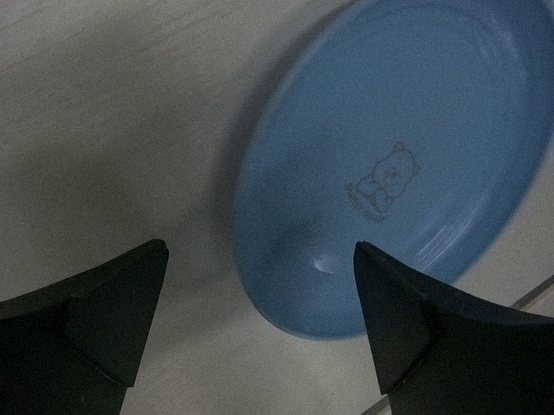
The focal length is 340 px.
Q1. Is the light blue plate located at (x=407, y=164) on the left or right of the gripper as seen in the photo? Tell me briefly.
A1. Right!

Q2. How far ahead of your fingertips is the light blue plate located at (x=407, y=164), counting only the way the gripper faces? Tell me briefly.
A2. I'd say 0.065 m.

